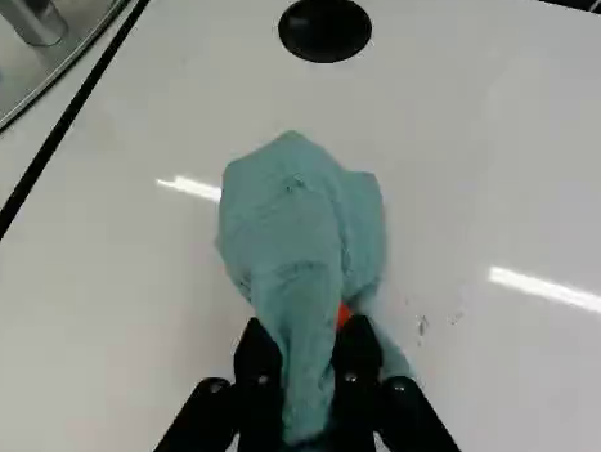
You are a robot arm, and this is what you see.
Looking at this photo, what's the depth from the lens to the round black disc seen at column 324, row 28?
Looks like 0.299 meters.

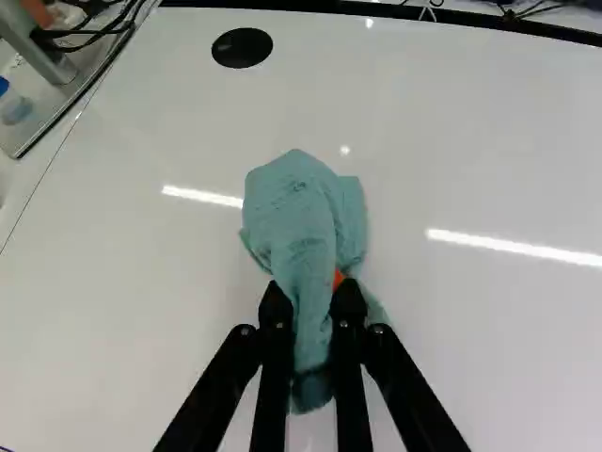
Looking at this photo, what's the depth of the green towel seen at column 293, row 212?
Looks like 0.150 meters.

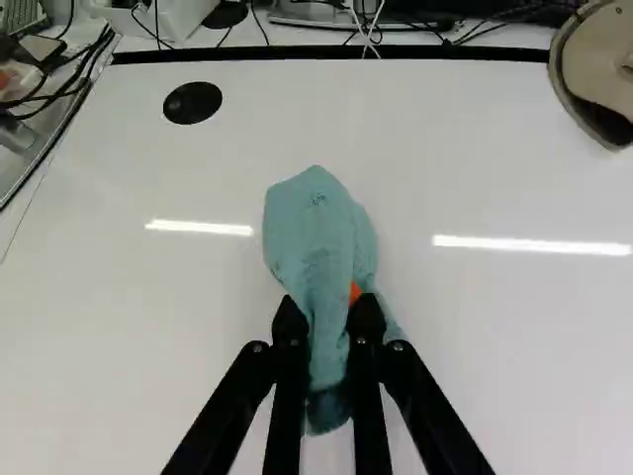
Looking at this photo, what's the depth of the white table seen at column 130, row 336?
Looks like 0.225 meters.

